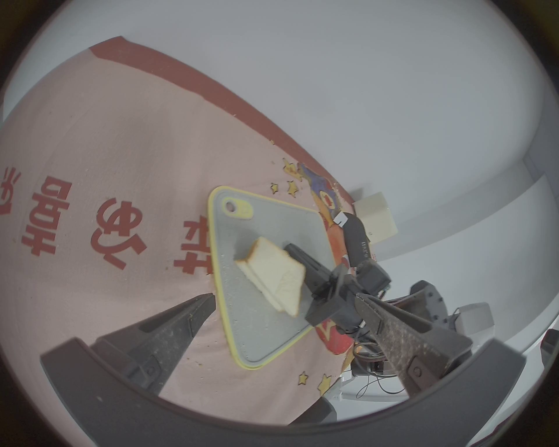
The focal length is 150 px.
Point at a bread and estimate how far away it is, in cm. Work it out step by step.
Location: (272, 278)
Opposite edges: (261, 293), (294, 259)
Size in the image = √((294 - 261)² + (293 - 259)²) = 47 px
Physical size ≈ 5.1 cm
Depth = focal length × physical size / size in the image = 150 × 5.1 / 47 = 16.3 cm
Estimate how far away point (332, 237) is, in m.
0.358
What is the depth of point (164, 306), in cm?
8.9
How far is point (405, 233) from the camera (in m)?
1.161
